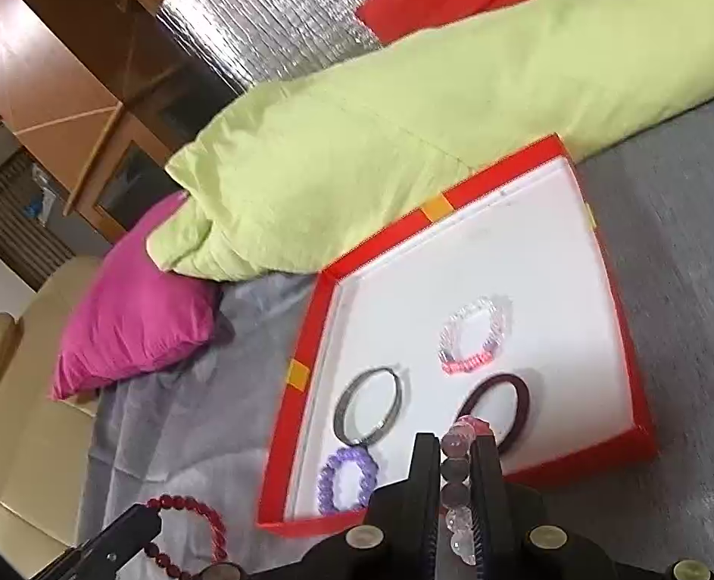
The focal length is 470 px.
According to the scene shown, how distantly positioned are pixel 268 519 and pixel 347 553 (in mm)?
271

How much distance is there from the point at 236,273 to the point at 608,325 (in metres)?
0.482

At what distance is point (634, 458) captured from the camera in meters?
0.160

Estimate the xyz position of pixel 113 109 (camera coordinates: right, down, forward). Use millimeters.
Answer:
(-575, -412, 907)

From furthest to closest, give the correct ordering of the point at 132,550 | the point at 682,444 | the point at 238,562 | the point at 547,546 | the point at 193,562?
the point at 193,562 > the point at 238,562 > the point at 132,550 > the point at 682,444 > the point at 547,546

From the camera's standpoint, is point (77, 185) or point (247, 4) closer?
point (247, 4)

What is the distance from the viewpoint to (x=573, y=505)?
17.2 centimetres

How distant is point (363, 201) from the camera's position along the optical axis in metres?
0.457

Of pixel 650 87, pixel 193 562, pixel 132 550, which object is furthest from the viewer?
pixel 193 562

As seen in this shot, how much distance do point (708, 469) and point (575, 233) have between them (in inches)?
7.15

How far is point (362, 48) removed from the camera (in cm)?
92.5

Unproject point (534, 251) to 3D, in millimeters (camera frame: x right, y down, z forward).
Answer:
(119, -27, 300)

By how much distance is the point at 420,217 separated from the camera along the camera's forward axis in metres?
0.413

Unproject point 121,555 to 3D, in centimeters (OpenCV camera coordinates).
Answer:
(-13.4, 13.5, 19.7)

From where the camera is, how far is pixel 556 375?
22.1cm

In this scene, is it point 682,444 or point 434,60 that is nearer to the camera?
point 682,444

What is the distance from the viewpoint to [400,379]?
316mm

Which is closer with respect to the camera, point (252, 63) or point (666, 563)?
point (666, 563)

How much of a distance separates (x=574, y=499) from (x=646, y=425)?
0.049 m

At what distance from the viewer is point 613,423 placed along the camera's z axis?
18.0 centimetres

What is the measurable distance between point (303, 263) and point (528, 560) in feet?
1.543

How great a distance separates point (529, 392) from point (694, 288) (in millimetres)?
105

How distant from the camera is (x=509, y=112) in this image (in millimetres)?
354
